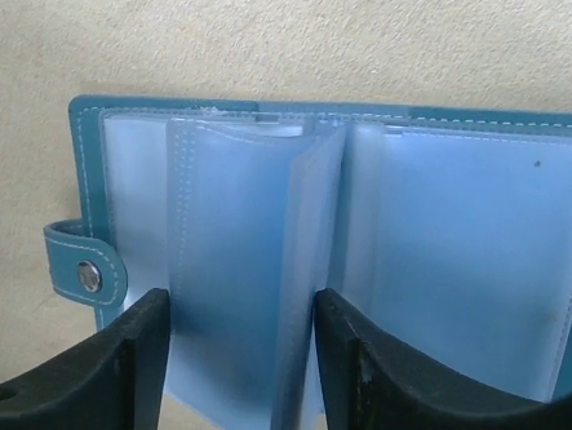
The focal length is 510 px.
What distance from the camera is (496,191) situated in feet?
0.46

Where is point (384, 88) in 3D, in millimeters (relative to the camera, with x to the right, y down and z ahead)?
(27, -35, 144)

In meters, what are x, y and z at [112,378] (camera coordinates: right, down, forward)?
(-0.030, 0.028, 0.083)

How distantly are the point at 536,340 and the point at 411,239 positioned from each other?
0.05 metres

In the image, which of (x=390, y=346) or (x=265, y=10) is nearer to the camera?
(x=390, y=346)

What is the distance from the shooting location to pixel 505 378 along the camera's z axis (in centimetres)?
15.3

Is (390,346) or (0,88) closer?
(390,346)

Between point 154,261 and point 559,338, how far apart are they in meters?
0.12

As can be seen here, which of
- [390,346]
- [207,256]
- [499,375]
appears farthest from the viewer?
[499,375]

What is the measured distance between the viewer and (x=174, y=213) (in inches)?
5.24

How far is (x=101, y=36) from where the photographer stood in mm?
152

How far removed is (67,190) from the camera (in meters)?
0.17

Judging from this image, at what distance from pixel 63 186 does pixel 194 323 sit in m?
0.07

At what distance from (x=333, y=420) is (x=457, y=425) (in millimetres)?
73

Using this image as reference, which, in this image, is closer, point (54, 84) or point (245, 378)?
point (245, 378)

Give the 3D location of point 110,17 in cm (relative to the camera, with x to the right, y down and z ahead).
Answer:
(-5.2, -5.9, 15.0)

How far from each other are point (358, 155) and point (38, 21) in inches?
4.16

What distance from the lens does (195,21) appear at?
0.15m

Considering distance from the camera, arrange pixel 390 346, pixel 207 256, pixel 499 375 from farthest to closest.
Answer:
pixel 499 375, pixel 207 256, pixel 390 346

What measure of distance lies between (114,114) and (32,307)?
85 millimetres

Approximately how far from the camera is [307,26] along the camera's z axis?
14.3 centimetres

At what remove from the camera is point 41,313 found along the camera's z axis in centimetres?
18.4

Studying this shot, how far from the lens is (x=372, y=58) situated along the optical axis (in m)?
0.14
